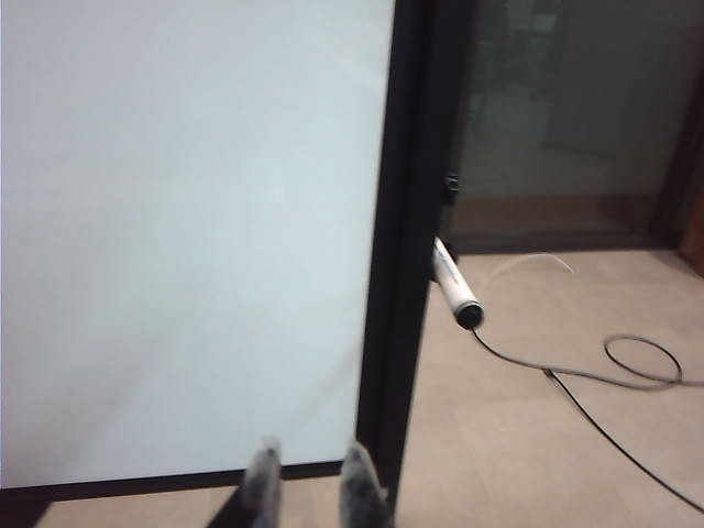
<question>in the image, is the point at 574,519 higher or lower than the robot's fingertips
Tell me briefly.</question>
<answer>The point at 574,519 is lower in the image.</answer>
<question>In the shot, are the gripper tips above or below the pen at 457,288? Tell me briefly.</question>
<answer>The gripper tips appear below the pen at 457,288 in the shot.</answer>
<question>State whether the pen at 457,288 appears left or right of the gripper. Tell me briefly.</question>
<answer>Right, judging by the image.</answer>
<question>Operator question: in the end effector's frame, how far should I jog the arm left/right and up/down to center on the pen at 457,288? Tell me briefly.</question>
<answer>Move the gripper 61 millimeters right and 77 millimeters down.</answer>
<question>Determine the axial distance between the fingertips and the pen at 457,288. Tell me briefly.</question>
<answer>170 millimeters in the pointing direction.</answer>
